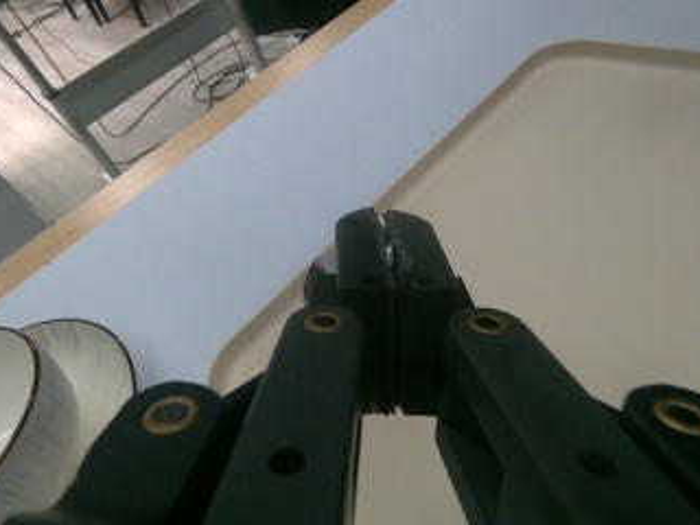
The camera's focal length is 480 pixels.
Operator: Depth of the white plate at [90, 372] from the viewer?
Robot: Roughly 0.278 m from the viewpoint.
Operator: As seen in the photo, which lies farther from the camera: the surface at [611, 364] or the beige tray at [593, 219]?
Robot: The farther one is the beige tray at [593, 219].
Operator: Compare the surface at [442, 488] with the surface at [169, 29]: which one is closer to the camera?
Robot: The surface at [442, 488] is nearer the lens.
